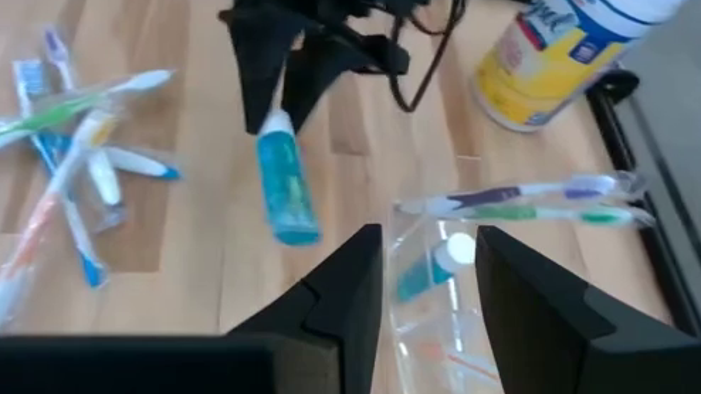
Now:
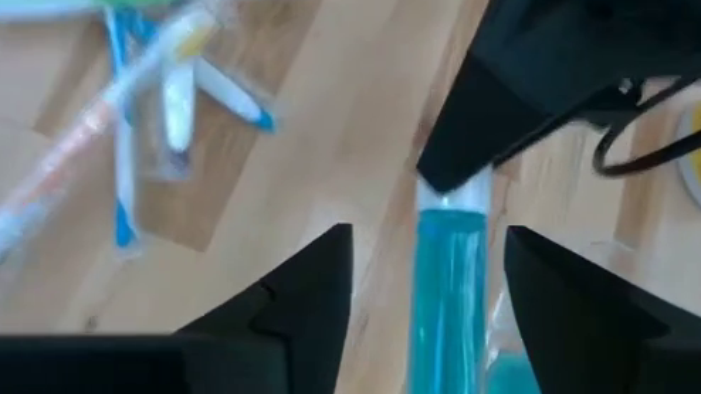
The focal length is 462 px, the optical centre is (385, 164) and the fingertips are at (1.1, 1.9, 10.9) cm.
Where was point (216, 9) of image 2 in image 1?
[109, 108]
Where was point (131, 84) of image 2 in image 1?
[65, 173]
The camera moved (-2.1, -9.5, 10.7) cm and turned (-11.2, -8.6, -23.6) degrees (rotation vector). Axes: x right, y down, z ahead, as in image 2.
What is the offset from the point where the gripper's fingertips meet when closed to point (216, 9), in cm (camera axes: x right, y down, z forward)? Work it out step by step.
Same point in image 1: (109, 108)
Lens distortion: small
Without the rotation = (109, 108) rotated by (11.2, 8.6, 23.6) degrees = (242, -71)
Disparity in y = -71 − 9 = -80 px
Pixels from centre = -71 − 164 = -235 px
Depth = (focal length × move down − pixels from centre × move ahead) ÷ disparity = (462 × (-9.5) − (-235) × 10.7) ÷ (-80) = (-4389 − (-2514.5)) ÷ (-80) = -1874.5 ÷ (-80) = 23.4 cm
Right of the camera = (x − centre x) × depth ÷ focal length = (216 − 385) × 23.4 ÷ 462 = -8.6 cm
Down from the camera = (y − centre y) × depth ÷ focal length = (9 − 164) × 23.4 ÷ 462 = -7.9 cm
Offset = (right, down, depth) − fingertips = (-8.6, -7.9, 23.4) − (1.1, 1.9, 10.9) = (-9.7, -9.8, 12.5) cm
Between the fingers? no
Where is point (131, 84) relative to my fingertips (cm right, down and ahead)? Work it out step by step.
Same point in image 1: (65, 173)
Lens distortion: small
Without the rotation = (65, 173) rotated by (11.2, 8.6, 23.6) degrees = (186, -23)
Disparity in y = -23 − 84 = -107 px
Pixels from centre = -23 − 164 = -187 px
Depth = (focal length × move down − pixels from centre × move ahead) ÷ disparity = (462 × (-9.5) − (-187) × 10.7) ÷ (-107) = (-4389 − (-2000.9)) ÷ (-107) = -2388.1 ÷ (-107) = 22.3 cm
Right of the camera = (x − centre x) × depth ÷ focal length = (131 − 385) × 22.3 ÷ 462 = -12.3 cm
Down from the camera = (y − centre y) × depth ÷ focal length = (84 − 164) × 22.3 ÷ 462 = -3.9 cm
Offset = (right, down, depth) − fingertips = (-12.3, -3.9, 22.3) − (1.1, 1.9, 10.9) = (-13.4, -5.8, 11.4) cm
Between the fingers? no
